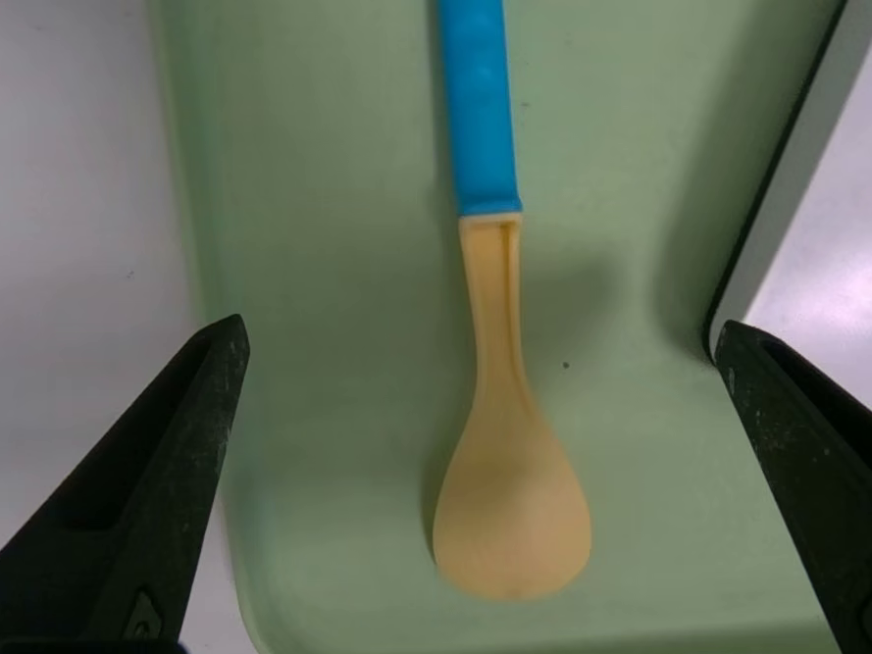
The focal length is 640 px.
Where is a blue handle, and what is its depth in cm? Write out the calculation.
Location: (474, 35)
Edges: (447, 108), (509, 103)
Size in the image = √((509 - 447)² + (108 - 103)²) = 62 px
Physical size ≈ 1.4 cm
Depth = focal length × physical size / size in the image = 640 × 1.4 / 62 = 14.5 cm
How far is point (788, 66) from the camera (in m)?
0.151
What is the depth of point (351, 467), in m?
0.168
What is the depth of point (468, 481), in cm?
16.3
